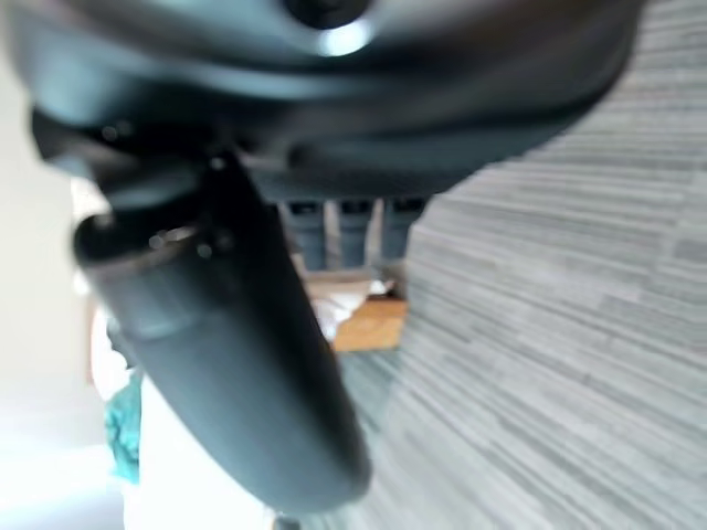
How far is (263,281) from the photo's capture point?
66mm

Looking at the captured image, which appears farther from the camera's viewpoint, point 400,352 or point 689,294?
point 400,352

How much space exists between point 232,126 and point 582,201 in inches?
29.16

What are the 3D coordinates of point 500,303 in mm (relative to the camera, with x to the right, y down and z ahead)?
(353, 64, 793)

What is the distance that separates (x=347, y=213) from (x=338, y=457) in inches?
3.16

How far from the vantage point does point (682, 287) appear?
517 millimetres

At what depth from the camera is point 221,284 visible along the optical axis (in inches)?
2.39

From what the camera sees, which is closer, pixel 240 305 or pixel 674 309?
pixel 240 305

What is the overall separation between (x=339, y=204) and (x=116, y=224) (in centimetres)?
7.0

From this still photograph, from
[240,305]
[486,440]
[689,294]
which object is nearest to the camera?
[240,305]

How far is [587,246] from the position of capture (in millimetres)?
630

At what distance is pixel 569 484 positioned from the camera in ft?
2.204

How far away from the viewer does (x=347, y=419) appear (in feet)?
0.283

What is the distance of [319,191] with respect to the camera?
81 mm

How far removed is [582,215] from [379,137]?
2.362ft

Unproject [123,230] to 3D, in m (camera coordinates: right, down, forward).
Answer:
(-0.040, -0.008, 0.058)

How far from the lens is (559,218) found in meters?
0.666

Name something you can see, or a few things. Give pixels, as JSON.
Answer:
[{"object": "teal garment", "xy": [120, 436]}]
